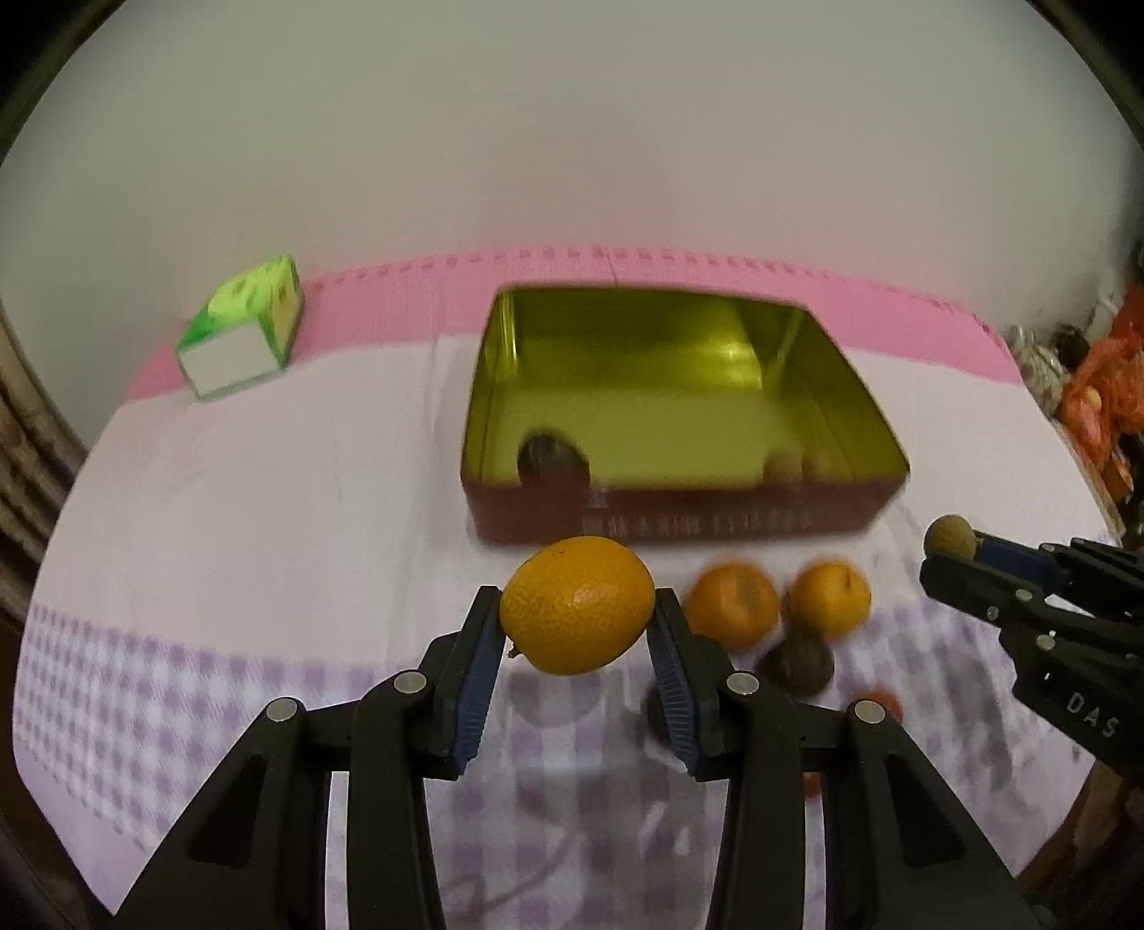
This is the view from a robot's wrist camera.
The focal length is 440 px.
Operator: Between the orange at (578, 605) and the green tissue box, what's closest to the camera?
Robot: The orange
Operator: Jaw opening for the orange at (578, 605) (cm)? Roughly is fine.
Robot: About 4 cm
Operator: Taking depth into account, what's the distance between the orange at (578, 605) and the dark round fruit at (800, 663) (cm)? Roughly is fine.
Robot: About 12 cm
